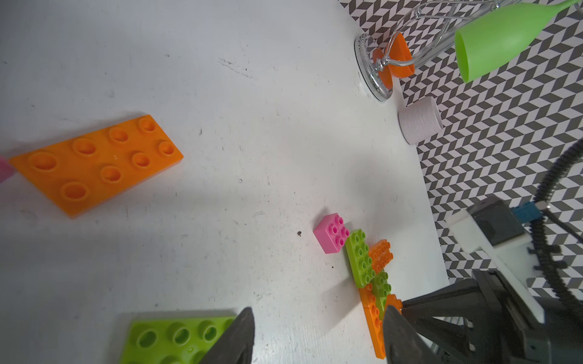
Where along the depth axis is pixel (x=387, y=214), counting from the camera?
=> About 348 mm.
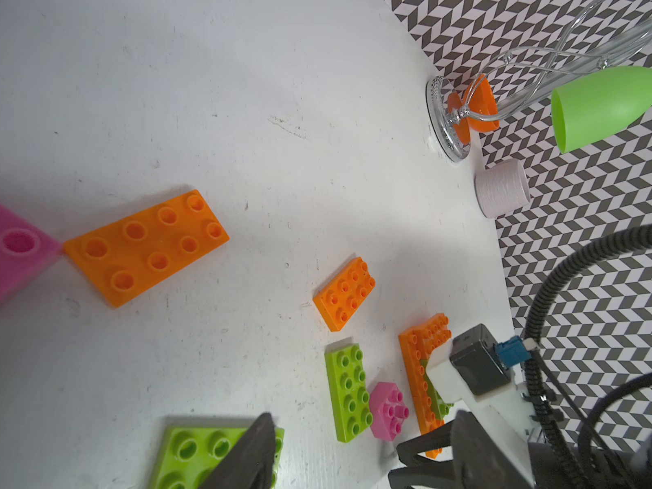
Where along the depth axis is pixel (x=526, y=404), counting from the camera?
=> About 159 mm.
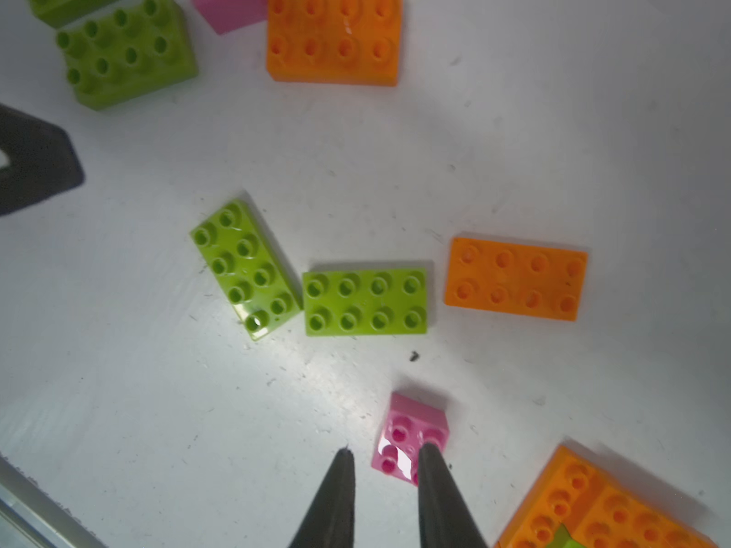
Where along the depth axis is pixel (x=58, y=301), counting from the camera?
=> About 169 mm.
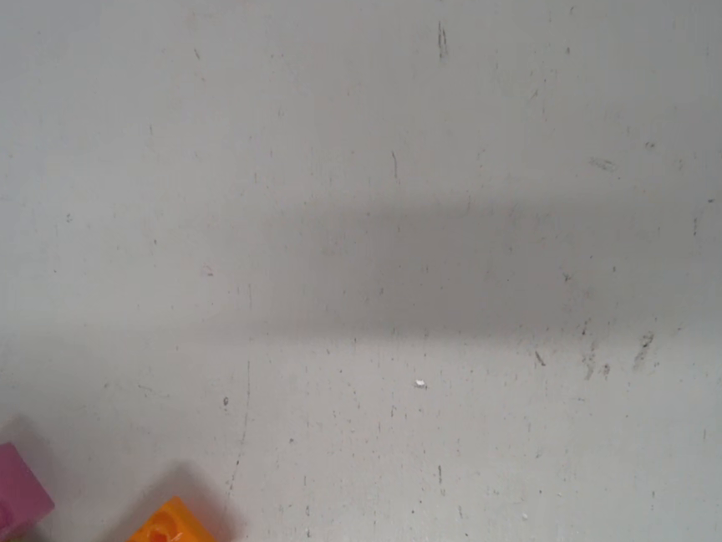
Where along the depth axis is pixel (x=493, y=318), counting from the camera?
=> About 196 mm.
